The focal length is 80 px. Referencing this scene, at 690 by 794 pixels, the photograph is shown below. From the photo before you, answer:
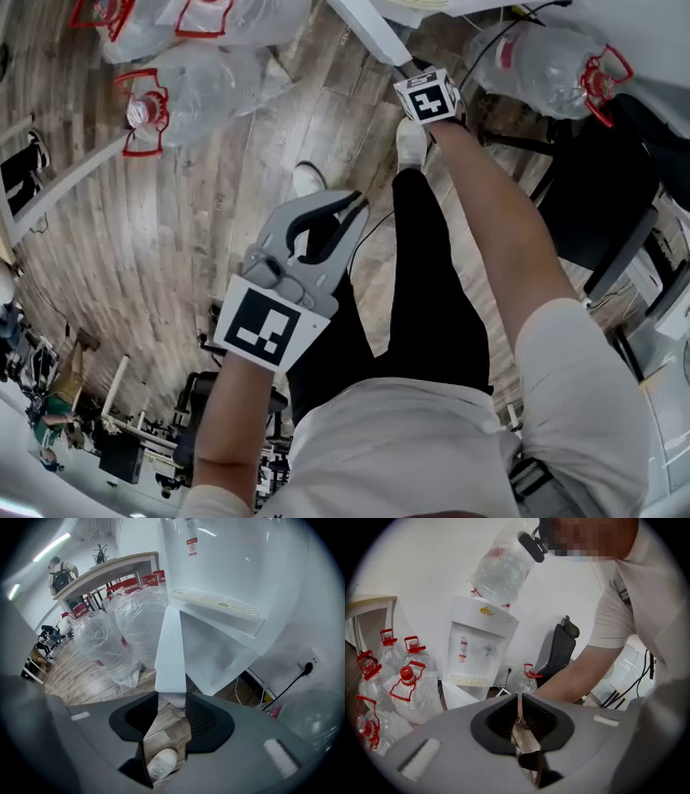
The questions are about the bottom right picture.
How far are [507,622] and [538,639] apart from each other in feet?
1.831

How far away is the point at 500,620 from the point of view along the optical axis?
12.54 inches

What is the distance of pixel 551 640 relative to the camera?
35.74 inches

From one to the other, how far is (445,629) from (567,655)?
1.151 meters

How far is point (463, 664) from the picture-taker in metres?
0.381

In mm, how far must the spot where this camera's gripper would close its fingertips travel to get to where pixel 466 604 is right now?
335

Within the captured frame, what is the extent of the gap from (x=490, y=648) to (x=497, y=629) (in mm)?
106

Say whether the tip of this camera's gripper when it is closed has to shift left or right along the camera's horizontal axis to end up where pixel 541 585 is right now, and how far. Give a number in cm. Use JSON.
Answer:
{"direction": "right", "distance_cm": 17.8}

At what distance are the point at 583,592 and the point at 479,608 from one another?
1244 mm

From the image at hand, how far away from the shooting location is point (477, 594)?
0.986 feet

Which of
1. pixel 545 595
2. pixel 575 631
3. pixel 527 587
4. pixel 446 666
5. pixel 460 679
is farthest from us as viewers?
pixel 575 631

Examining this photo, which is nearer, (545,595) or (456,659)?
(456,659)

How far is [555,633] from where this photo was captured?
722mm

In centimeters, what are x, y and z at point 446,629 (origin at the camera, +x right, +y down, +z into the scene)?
(-28.5, -10.3, 25.1)

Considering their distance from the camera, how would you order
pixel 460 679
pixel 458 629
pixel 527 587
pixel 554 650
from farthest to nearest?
pixel 554 650 → pixel 527 587 → pixel 460 679 → pixel 458 629

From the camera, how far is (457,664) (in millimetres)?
365

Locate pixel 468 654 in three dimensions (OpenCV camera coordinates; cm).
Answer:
(-25.0, -0.3, 36.4)

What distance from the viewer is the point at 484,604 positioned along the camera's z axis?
0.264 m

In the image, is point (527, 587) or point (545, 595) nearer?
point (527, 587)

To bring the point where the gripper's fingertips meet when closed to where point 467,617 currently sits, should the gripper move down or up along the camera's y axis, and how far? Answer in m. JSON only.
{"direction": "up", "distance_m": 0.195}

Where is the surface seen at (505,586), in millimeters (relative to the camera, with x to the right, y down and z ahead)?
(-62, -317, 307)

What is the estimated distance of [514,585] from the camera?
1.044 feet

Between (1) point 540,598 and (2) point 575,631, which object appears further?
(2) point 575,631

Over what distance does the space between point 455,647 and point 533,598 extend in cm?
65.9

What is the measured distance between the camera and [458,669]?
14.91 inches

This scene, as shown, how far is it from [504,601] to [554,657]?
689mm

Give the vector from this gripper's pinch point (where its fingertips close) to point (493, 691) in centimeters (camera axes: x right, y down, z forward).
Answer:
(-32.0, 39.3, 82.2)
